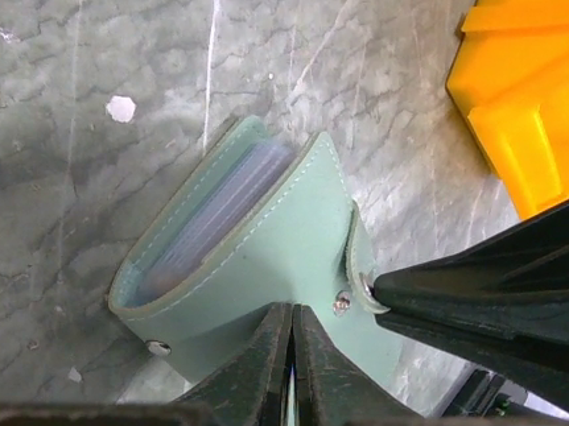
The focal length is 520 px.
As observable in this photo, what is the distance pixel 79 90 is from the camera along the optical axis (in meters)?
0.12

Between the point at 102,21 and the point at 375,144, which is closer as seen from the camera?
the point at 102,21

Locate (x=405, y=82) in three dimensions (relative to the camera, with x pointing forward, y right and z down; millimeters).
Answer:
(234, 54, -58)

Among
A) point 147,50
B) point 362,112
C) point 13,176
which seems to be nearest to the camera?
point 13,176

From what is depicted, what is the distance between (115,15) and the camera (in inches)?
5.00

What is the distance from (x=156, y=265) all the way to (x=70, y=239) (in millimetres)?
23

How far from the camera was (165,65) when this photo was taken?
13.9cm

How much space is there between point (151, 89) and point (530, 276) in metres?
0.11

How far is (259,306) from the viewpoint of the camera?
0.14 m

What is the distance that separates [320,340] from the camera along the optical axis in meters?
0.11

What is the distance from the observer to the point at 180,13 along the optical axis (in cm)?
14.1

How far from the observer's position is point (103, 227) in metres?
0.13

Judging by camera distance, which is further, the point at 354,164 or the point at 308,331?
the point at 354,164

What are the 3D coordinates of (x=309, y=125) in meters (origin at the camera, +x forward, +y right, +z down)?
(0.187, 0.009, -0.031)

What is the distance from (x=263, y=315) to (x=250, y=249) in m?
0.02

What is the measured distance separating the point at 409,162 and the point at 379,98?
0.139 ft

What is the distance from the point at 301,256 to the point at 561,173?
9.46 inches

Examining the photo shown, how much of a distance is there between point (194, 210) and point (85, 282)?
0.04 metres

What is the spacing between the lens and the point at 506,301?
0.13 meters

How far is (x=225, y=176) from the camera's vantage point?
0.15 meters

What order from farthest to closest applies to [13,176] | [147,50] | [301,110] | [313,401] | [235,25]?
[301,110] → [235,25] → [147,50] → [13,176] → [313,401]

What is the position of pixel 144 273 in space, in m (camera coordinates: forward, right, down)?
(0.137, -0.037, 0.016)

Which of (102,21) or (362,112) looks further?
(362,112)
